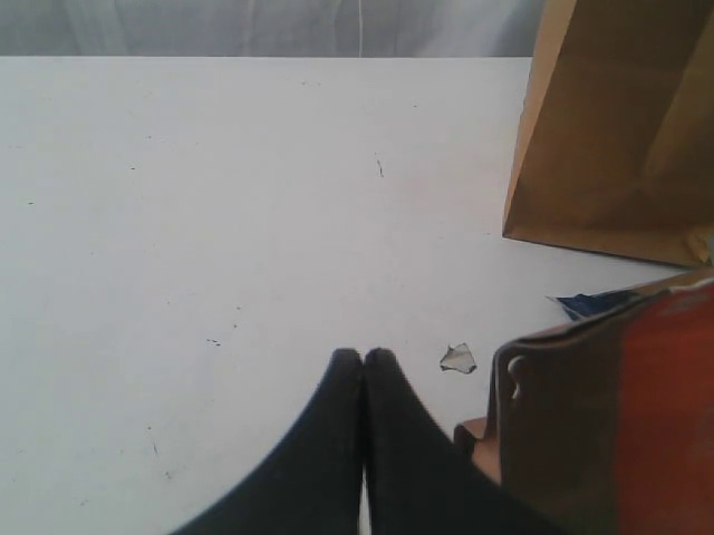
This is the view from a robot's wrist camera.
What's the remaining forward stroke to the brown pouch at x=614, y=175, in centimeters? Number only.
26
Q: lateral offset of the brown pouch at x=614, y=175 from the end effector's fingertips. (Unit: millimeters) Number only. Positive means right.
169
